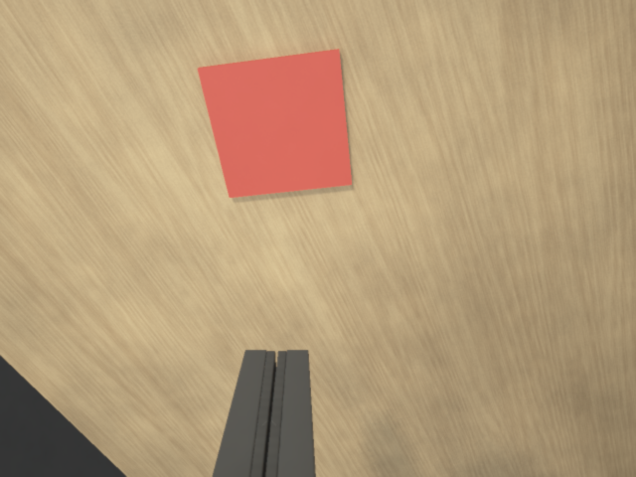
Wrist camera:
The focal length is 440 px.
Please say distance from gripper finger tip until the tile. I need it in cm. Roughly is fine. 11 centimetres
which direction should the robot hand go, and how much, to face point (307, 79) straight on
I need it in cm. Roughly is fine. Right: 1 centimetre and up: 6 centimetres
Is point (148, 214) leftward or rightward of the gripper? Left
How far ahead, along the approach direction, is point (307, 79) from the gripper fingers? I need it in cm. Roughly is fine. 11 centimetres
